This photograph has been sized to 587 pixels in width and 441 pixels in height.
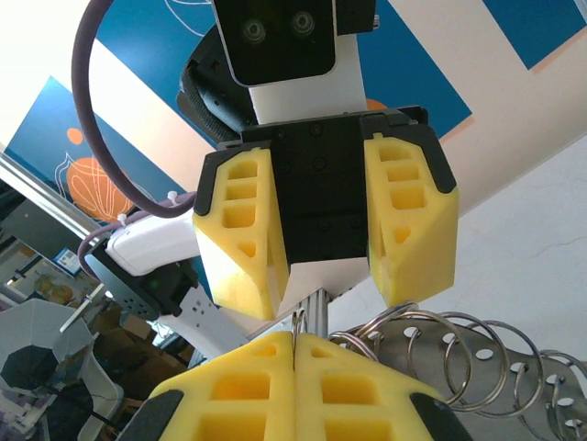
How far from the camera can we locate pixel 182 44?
2.141ft

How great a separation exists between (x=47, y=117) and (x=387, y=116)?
0.826 m

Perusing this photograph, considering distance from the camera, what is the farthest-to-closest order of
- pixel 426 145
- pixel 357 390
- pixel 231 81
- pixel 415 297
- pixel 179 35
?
1. pixel 179 35
2. pixel 231 81
3. pixel 426 145
4. pixel 415 297
5. pixel 357 390

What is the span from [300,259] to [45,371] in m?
2.690

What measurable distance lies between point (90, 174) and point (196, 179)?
0.801 ft

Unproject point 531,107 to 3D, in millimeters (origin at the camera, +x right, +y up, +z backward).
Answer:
(440, 206, -655)

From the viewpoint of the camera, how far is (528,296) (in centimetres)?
48.4

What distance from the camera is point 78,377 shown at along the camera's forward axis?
2539mm

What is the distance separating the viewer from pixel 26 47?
676 mm

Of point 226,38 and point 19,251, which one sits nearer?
point 226,38

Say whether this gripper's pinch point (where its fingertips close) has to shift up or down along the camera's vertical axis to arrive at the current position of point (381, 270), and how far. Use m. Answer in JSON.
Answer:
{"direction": "up", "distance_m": 0.018}

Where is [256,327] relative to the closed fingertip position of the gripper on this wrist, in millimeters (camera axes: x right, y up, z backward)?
(-96, -254, -875)

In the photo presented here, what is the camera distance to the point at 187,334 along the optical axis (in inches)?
19.88

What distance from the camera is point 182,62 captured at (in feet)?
2.194

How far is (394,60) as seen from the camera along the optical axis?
0.636 meters

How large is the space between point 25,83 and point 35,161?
170 millimetres

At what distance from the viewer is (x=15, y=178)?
79.4 centimetres

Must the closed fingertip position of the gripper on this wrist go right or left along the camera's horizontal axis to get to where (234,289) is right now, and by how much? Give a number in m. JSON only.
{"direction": "left", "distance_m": 0.018}

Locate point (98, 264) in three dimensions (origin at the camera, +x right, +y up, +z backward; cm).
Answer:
(-21.7, -4.9, -40.3)

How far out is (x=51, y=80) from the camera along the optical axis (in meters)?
0.704

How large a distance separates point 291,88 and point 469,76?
60.8cm

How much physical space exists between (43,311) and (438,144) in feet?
9.405

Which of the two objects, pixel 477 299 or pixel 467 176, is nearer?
pixel 477 299

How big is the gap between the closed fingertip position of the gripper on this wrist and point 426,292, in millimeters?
42

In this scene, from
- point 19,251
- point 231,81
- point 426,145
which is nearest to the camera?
point 426,145

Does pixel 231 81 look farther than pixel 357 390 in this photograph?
Yes

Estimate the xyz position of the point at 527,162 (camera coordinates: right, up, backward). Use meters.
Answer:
(0.465, 0.115, -0.703)
